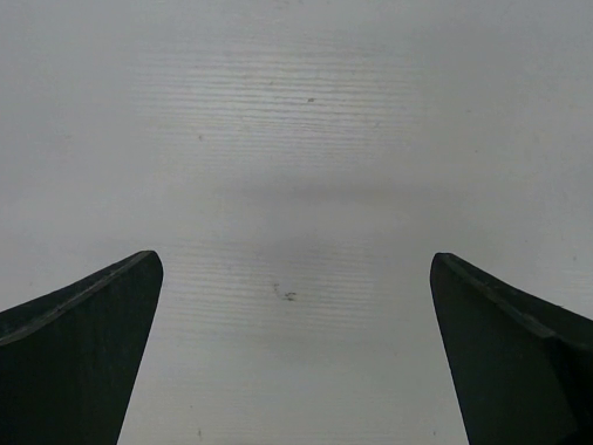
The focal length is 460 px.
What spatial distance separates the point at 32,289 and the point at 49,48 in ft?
0.514

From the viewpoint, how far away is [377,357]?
1.022 feet

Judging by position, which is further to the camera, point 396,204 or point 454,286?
point 396,204

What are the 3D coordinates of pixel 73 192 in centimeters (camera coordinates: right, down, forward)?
(-14.4, -1.9, 29.9)

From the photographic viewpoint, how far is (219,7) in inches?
11.06

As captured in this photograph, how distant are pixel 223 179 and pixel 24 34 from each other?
0.153 meters

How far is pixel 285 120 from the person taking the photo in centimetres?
29.0

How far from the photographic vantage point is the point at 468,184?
0.293 metres

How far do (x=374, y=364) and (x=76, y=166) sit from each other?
0.236 metres

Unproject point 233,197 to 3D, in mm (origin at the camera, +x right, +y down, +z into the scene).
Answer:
(-40, -16, 298)

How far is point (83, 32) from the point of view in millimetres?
285

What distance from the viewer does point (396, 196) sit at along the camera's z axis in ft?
0.969

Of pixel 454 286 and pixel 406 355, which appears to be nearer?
pixel 454 286

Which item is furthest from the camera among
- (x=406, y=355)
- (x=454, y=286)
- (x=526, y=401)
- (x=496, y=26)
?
(x=406, y=355)

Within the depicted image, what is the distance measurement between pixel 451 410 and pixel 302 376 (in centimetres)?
10.6

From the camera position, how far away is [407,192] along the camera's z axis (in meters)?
0.295

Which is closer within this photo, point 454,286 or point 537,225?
point 454,286

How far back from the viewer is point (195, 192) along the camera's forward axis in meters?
0.298

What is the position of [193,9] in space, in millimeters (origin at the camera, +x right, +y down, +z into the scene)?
(-63, -132, 281)

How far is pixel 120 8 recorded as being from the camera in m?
0.282

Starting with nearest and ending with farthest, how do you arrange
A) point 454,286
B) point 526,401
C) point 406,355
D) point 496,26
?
point 526,401, point 454,286, point 496,26, point 406,355

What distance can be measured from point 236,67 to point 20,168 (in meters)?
0.153

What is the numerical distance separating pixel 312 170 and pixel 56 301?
0.687ft
